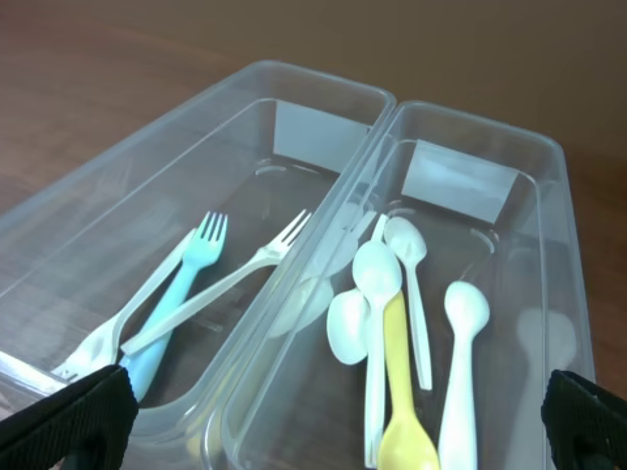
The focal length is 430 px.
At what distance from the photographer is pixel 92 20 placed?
69.3 centimetres

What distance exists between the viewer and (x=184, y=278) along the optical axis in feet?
0.959

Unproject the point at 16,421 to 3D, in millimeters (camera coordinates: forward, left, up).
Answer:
(69, 47, -29)

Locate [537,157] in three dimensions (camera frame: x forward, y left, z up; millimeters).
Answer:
(322, -177, 61)

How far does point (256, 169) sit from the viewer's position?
1.373ft

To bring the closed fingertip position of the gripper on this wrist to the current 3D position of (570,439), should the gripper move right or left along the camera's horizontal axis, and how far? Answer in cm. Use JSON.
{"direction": "right", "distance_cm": 4.6}

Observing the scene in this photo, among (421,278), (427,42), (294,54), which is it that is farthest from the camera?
(294,54)

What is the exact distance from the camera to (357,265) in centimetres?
31.0

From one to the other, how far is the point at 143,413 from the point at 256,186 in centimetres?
28.3

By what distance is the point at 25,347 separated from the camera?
25.7 cm

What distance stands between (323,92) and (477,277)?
206 mm

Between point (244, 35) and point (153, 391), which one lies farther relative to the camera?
point (244, 35)

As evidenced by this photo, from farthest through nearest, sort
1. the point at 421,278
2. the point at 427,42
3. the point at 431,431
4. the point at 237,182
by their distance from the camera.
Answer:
the point at 427,42 → the point at 237,182 → the point at 421,278 → the point at 431,431

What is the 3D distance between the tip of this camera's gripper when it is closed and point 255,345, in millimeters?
77

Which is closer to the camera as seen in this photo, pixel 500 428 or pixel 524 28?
pixel 500 428

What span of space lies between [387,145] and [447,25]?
0.918 feet

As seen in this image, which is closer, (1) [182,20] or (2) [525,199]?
(2) [525,199]

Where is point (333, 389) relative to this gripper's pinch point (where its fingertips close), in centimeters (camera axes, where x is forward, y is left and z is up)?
(16.1, -0.7, -5.9)

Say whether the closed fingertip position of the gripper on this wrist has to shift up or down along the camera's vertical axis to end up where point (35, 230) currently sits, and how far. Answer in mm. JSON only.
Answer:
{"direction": "up", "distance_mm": 37}

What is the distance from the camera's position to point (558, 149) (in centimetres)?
30.5

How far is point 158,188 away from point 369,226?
0.173 m

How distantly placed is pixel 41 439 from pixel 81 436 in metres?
0.011

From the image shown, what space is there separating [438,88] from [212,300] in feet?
1.447

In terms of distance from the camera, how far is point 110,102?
49.9cm

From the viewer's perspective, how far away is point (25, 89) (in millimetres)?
498

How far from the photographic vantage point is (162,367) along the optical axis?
0.839 feet

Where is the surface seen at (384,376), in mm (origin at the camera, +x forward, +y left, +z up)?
(252, -43, -85)
